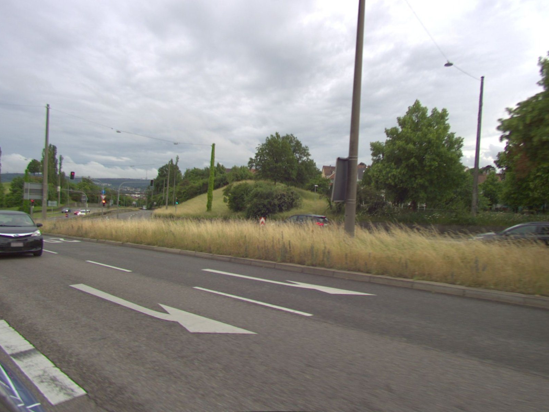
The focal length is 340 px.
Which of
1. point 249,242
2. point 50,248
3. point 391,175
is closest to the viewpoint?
point 249,242

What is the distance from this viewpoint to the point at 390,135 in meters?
31.2

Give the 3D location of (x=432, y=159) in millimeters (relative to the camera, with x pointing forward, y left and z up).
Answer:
(27535, -12789, 3630)

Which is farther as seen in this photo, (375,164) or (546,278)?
(375,164)

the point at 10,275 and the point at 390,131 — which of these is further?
the point at 390,131

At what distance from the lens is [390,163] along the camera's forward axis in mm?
29819

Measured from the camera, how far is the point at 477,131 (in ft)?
91.9

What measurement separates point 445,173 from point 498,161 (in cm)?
405

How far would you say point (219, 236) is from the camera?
13.4 metres

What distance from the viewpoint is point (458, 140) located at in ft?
96.0

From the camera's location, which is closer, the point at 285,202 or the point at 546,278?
the point at 546,278

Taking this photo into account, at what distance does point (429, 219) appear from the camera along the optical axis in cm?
2894

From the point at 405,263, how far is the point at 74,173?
47.2 meters

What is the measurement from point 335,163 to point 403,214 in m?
20.6

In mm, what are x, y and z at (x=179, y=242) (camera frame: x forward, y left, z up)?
(14326, 3956, -1460)

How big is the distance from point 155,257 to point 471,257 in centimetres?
974

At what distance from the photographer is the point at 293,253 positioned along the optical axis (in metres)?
10.5

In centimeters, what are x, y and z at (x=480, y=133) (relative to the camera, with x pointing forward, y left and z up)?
(2797, -1691, 581)

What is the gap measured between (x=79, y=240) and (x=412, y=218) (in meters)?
25.2

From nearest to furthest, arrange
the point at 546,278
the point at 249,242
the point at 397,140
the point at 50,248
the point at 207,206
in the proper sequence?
the point at 546,278
the point at 249,242
the point at 50,248
the point at 397,140
the point at 207,206

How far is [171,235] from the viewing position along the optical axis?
1548 centimetres

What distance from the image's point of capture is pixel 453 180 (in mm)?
28943

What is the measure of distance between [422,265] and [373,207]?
25790 mm
